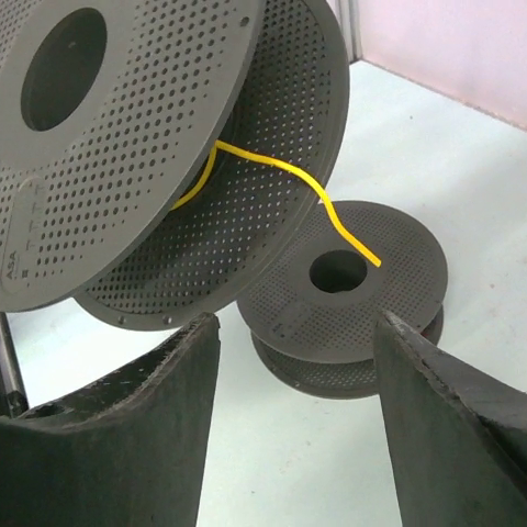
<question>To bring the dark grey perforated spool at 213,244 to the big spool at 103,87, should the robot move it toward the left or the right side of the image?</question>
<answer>Left</answer>
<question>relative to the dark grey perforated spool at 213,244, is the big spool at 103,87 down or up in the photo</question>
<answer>Up</answer>
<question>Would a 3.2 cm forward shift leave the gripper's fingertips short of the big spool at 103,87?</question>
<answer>Yes</answer>
